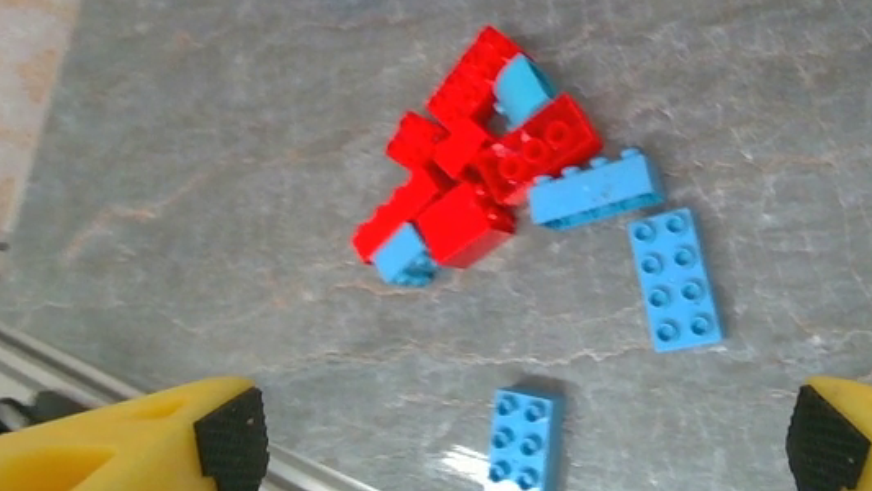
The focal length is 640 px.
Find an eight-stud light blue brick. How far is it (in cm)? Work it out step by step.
Position in the image: (594, 193)
Edge pixels: (530, 207), (658, 172)
Span in pixels = sqrt((658 - 530)^2 + (207 - 172)^2) = 133 px
Actual span ≈ 6.7 cm
Distance from the camera = focal length * actual span / span in pixels = 640 * 6.7 / 133 = 32.2 cm
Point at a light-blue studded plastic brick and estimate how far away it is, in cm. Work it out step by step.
Position in the image: (668, 252)
Edge pixels: (657, 217), (689, 346)
Span in pixels = sqrt((689 - 657)^2 + (346 - 217)^2) = 133 px
Actual span ≈ 6.2 cm
Distance from the camera = focal length * actual span / span in pixels = 640 * 6.2 / 133 = 29.8 cm
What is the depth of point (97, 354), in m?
0.50
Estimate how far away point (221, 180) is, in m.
0.48
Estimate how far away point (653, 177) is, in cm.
31.5
